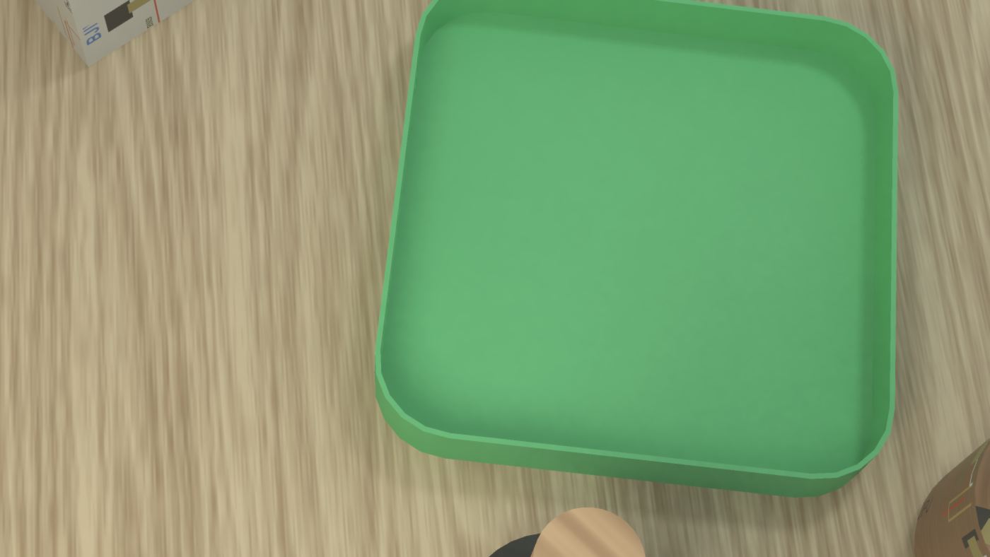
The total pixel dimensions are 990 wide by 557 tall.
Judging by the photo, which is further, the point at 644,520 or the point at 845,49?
the point at 845,49

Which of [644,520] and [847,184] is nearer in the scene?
[644,520]

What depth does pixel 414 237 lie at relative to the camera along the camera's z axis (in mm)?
737

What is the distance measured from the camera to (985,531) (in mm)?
625

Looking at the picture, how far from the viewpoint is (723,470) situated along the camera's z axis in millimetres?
684

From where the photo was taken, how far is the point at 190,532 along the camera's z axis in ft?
2.256

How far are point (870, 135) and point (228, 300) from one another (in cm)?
29.0

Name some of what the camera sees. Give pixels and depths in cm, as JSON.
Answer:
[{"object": "tray", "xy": [644, 244], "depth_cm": 74.4}]

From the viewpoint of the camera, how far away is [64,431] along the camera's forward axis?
0.699 metres

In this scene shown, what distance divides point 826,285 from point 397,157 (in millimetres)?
191

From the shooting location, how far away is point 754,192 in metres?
0.756

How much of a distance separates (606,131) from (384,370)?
0.480 feet

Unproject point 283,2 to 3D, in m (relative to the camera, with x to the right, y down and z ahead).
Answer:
(-0.094, -0.123, 0.778)

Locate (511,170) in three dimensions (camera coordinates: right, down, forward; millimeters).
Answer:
(7, -46, 752)

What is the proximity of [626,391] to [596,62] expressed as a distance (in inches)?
6.03

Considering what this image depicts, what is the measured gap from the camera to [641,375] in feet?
2.368

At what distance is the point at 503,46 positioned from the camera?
2.539 feet
